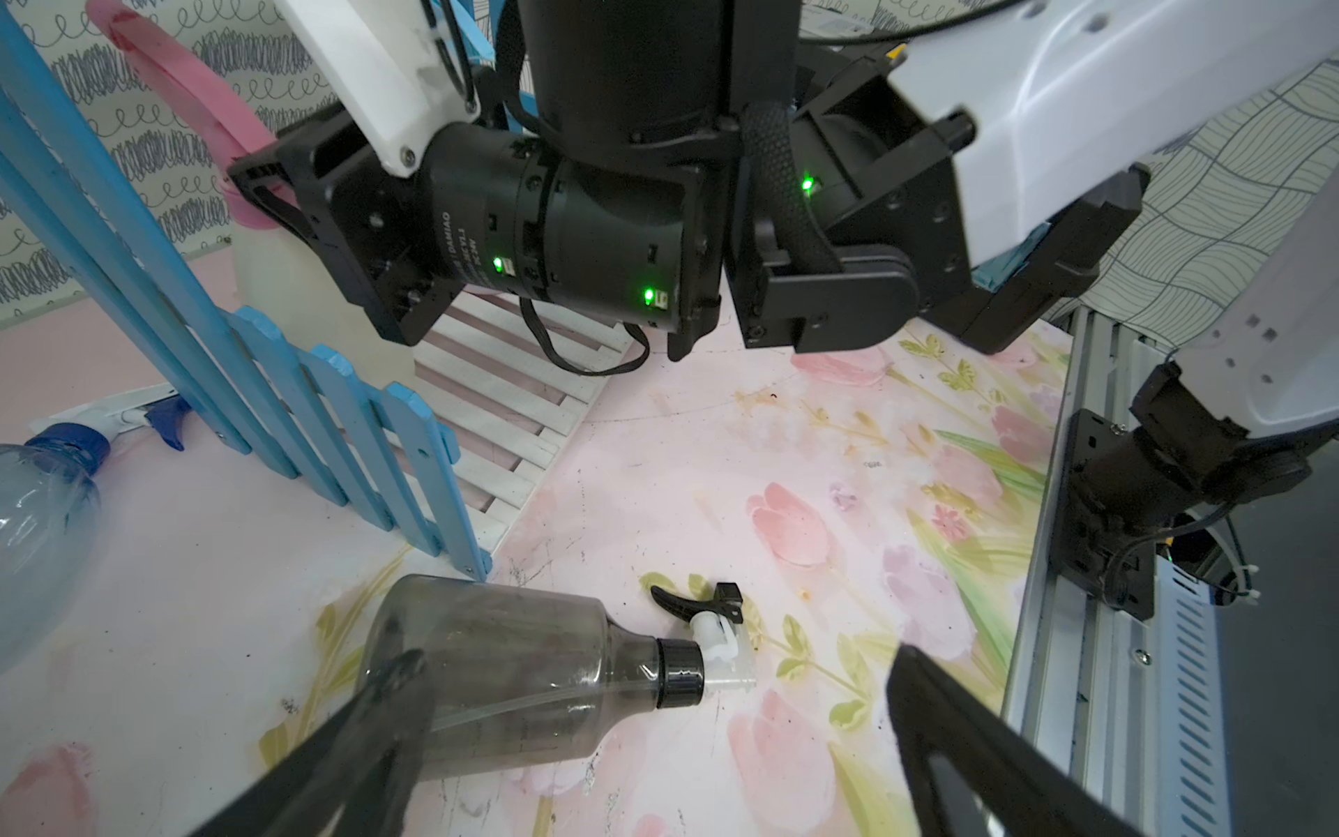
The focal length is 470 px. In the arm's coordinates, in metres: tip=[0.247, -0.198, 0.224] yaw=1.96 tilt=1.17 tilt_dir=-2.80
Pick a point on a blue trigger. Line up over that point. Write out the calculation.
Blue trigger: at (164, 413)
Spot straight below the gripper: (619, 771)
Gap right in the image ≈ -0.308 m
Gap up in the image ≈ 0.174 m
Image right, in the arm's axes = (cos(yaw), sin(yaw)) = (cos(1.96), sin(1.96)) = (-0.379, 0.925)
Image up, in the arm's axes = (-sin(yaw), cos(yaw)) = (-0.925, -0.379)
Move = gap right · image right + gap up · image up = -0.308 · (-0.379, 0.925) + 0.174 · (-0.925, -0.379) = (-0.044, -0.351) m
Goal = tip + move = (0.247, -0.198) + (-0.044, -0.351) = (0.203, -0.549) m
Length of the move = √((-0.044)² + (-0.351)²) = 0.354 m
Already lined up (within 0.02 m)? 0.354 ≥ 0.02, so no
